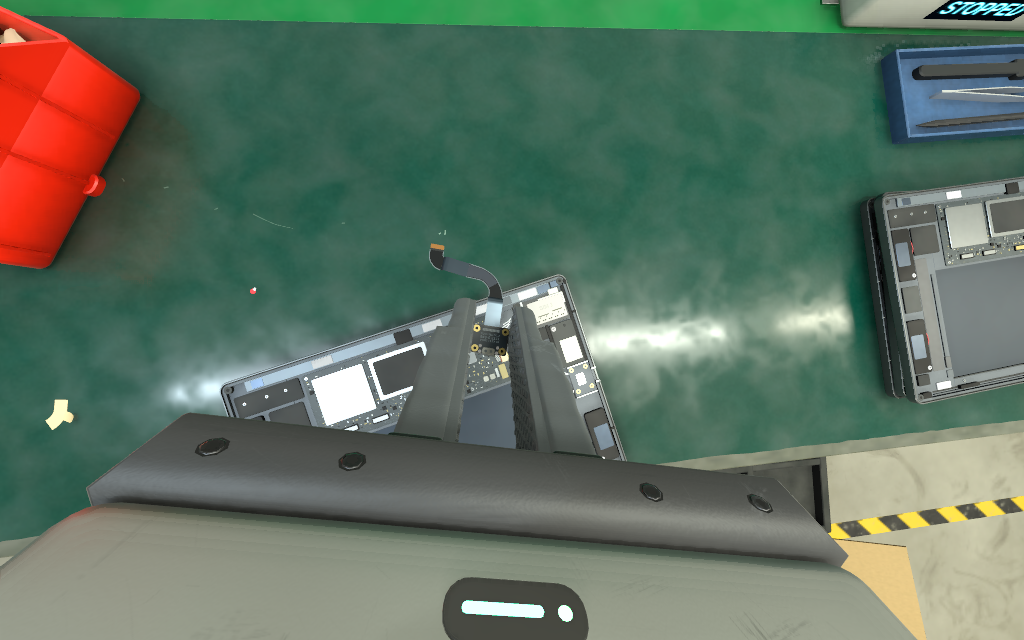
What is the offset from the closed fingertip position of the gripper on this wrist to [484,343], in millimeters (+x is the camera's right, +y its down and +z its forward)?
(-5, 12, 0)

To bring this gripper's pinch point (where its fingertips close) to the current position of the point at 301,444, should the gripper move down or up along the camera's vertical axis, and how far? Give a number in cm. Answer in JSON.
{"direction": "down", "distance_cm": 2.2}

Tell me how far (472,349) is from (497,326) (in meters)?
0.02

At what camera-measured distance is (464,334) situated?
0.16m

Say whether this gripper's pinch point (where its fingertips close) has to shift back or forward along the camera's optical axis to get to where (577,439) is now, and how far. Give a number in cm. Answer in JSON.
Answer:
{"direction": "back", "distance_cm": 10.6}

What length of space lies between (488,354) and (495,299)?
32 millimetres

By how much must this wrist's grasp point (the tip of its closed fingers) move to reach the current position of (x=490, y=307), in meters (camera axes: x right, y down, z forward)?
(-0.001, -0.008, 0.002)

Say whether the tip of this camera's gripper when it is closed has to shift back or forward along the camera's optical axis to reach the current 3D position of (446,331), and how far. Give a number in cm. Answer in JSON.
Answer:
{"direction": "back", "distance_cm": 5.4}

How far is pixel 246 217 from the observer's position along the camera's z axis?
0.26m

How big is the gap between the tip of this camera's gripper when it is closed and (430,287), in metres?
0.08

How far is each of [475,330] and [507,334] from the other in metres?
0.02

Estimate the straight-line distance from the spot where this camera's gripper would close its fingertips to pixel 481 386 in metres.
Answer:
0.08

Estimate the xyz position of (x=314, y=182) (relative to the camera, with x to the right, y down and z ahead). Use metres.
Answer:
(-0.144, -0.100, 0.263)

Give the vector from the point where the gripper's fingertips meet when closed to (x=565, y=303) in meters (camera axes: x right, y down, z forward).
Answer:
(0.052, -0.014, 0.068)

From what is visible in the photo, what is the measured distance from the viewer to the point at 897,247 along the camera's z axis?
29.0 centimetres

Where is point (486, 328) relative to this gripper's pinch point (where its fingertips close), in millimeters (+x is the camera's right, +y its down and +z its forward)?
(-3, 4, 1)

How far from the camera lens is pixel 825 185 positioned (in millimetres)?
309

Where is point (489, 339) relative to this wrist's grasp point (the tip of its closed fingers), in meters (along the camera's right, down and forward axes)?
(-0.002, 0.010, 0.001)

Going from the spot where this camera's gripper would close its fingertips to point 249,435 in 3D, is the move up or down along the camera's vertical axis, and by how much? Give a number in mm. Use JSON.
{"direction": "down", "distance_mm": 21}

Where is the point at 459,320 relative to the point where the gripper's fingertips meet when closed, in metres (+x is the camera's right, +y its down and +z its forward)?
(-0.013, -0.001, -0.040)
